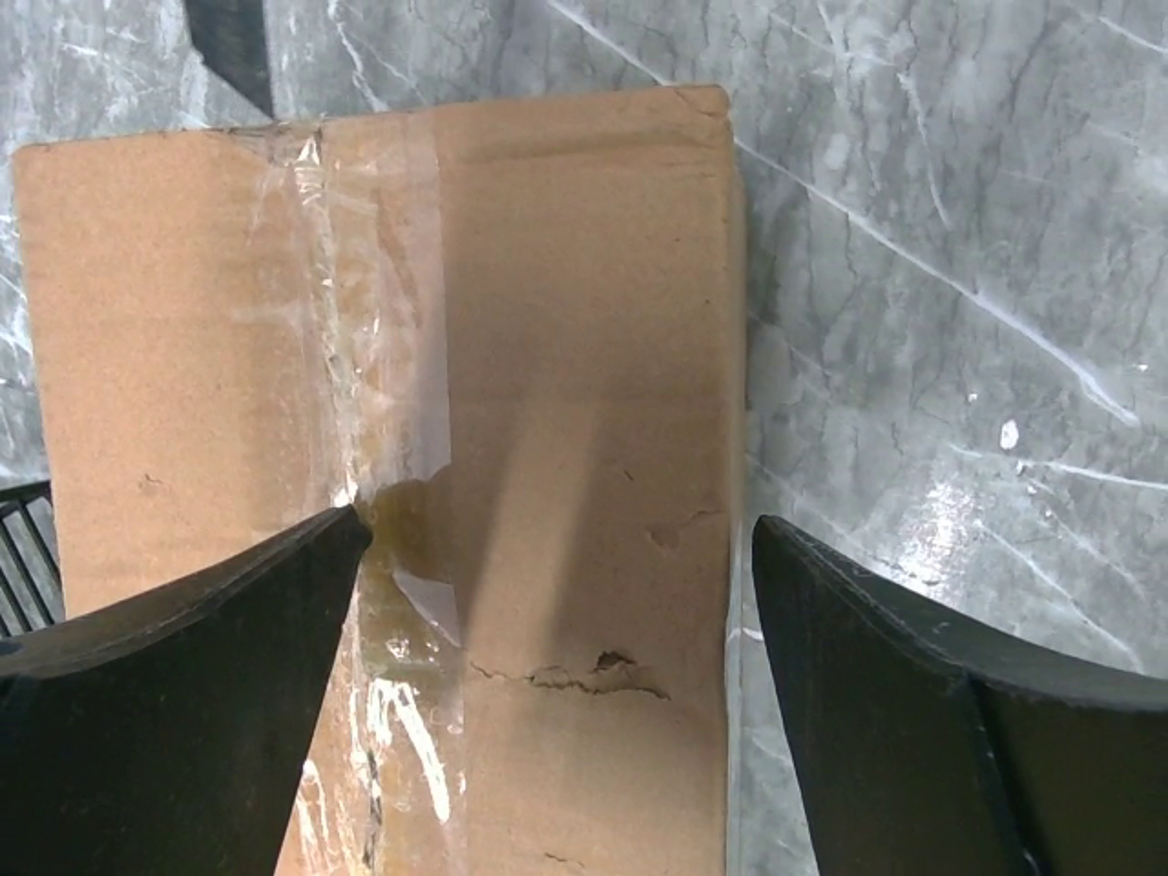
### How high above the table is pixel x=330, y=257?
Roughly 4.0in

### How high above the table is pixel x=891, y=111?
Roughly 0.0in

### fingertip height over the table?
Roughly 3.7in

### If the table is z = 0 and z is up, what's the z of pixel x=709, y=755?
Roughly 4.1in

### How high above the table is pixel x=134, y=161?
Roughly 4.1in

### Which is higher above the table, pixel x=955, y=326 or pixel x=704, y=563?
Pixel x=704, y=563

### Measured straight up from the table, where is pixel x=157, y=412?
Roughly 4.1in

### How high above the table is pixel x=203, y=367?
Roughly 4.0in

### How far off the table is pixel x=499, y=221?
Roughly 4.1in

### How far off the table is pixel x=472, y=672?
Roughly 4.0in

